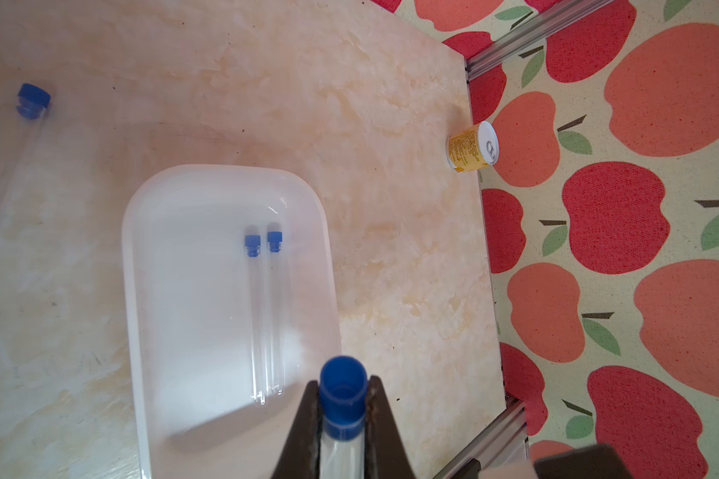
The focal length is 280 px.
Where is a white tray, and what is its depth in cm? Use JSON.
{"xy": [129, 255], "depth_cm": 18.4}
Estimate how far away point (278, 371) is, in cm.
29.9
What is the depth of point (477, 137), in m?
0.499
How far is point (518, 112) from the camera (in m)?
0.618
